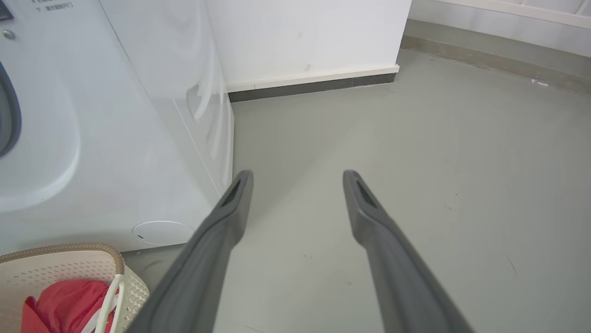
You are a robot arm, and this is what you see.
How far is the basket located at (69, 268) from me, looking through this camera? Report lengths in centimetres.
That's 40.8 cm.

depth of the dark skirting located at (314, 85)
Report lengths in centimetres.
Roughly 92.1 cm.

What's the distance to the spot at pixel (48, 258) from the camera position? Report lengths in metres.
Somewhere near 0.380 m.

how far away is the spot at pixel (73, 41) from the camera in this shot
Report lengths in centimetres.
Close to 19.3 cm.

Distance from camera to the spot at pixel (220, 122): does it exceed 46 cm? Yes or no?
Yes

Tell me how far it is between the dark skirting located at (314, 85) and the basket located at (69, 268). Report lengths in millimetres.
About 880 mm.

